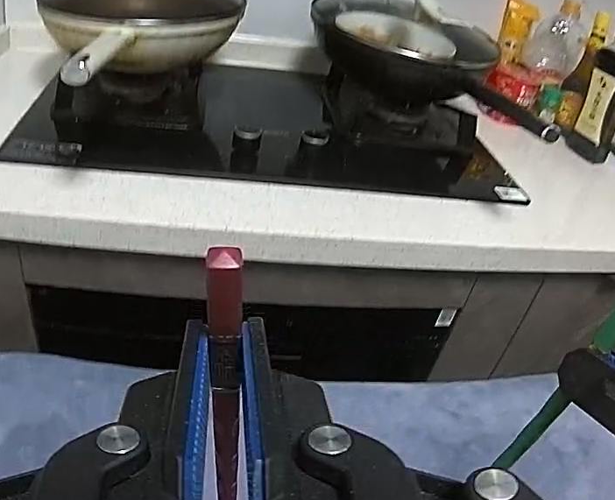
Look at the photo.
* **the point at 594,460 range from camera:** 481 millimeters
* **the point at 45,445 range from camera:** 392 millimeters
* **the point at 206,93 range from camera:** 872 millimeters
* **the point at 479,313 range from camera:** 765 millimeters
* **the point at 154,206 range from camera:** 597 millimeters
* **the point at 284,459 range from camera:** 83 millimeters
